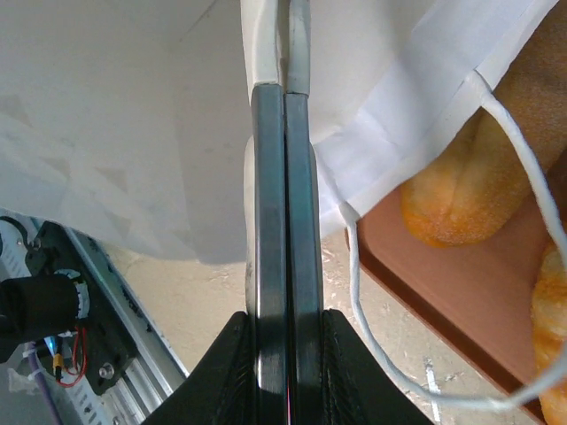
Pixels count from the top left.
Out of pixel column 554, row 217 and pixel column 275, row 381, which is closer in?
Answer: pixel column 275, row 381
Distance between pixel column 368, row 254 and pixel column 131, row 357 please
Use meters. No need to be exact. Just the number.
Answer: 0.25
Tell me the distance from the viewpoint to pixel column 368, row 254. Use meters. No need to be exact. Just the number.
Answer: 0.23
